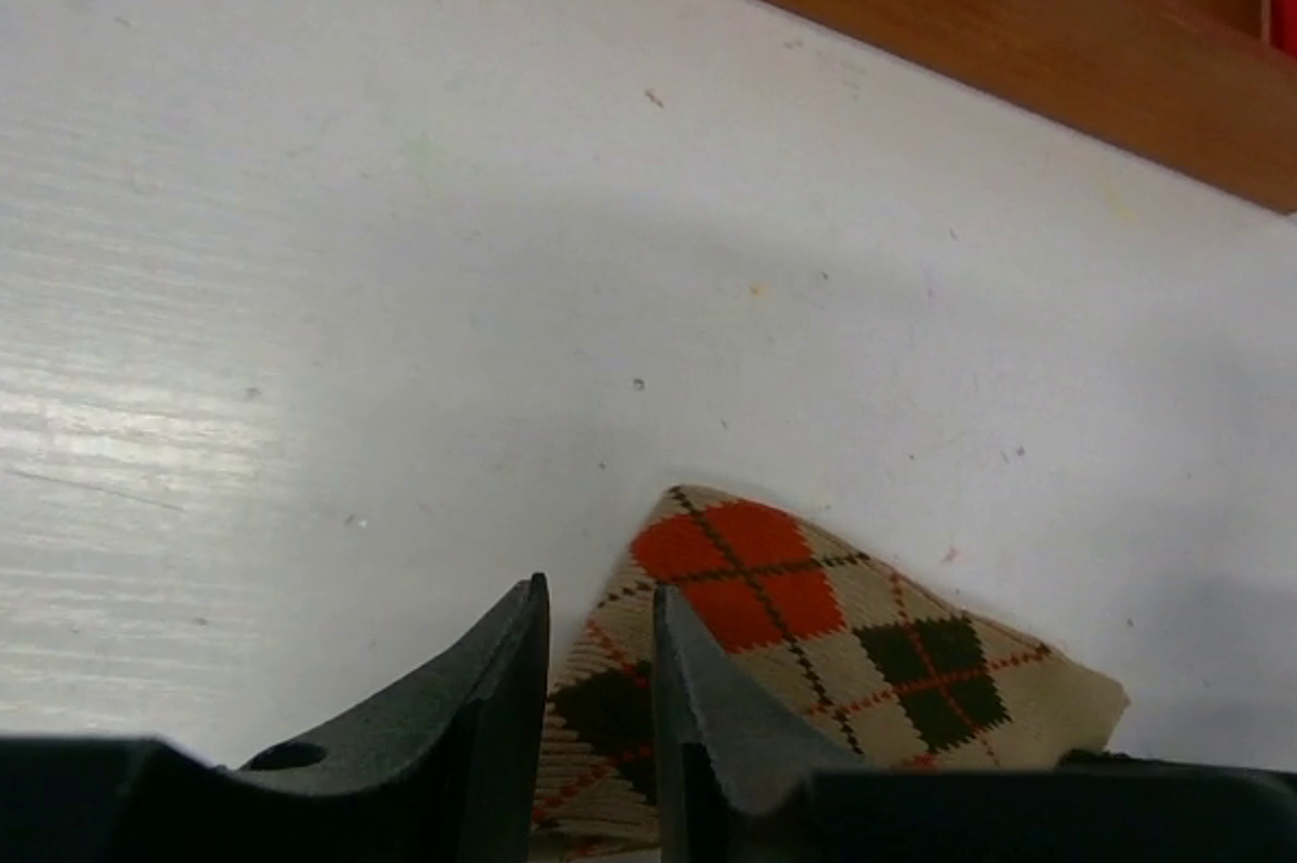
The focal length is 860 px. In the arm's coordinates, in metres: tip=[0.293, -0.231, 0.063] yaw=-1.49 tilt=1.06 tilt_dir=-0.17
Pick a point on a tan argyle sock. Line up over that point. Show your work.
Tan argyle sock: pixel (910, 681)
Where the gripper would land: (518, 604)
Error right in the picture ≈ 0.093 m
Error up in the picture ≈ -0.018 m
Picture right, in the arm's axes = (cos(yaw), sin(yaw)) = (cos(-1.49), sin(-1.49)) = (0.081, -0.997)
Picture up, in the arm's axes = (-sin(yaw), cos(yaw)) = (0.997, 0.081)
Move = error right × picture right + error up × picture up = 0.093 × (0.081, -0.997) + (-0.018) × (0.997, 0.081) = (-0.010, -0.094) m
Target = tip + move = (0.293, -0.231) + (-0.010, -0.094) = (0.283, -0.325) m
Distance to move = √((-0.010)² + (-0.094)²) = 0.095 m
Lined up to begin with (within 0.02 m)? 0.095 ≥ 0.02, so no
